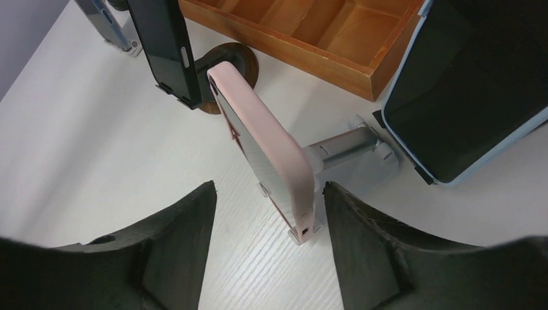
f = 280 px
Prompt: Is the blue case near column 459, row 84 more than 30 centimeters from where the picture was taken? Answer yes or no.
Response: no

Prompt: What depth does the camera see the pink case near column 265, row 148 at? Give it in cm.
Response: It's about 10.4 centimeters away.

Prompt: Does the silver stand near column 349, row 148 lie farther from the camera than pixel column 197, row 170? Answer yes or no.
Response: no

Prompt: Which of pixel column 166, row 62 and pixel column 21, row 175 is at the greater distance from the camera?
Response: Probably pixel column 21, row 175.

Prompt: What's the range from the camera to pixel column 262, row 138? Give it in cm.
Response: I'd say 10.6 centimeters.

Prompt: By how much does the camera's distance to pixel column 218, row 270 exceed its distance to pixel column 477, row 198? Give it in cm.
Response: Close to 6.6 centimeters.

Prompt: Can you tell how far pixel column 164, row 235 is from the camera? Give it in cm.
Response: It's about 8.0 centimeters away.

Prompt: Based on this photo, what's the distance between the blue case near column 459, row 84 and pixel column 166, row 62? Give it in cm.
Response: Looks like 23.7 centimeters.

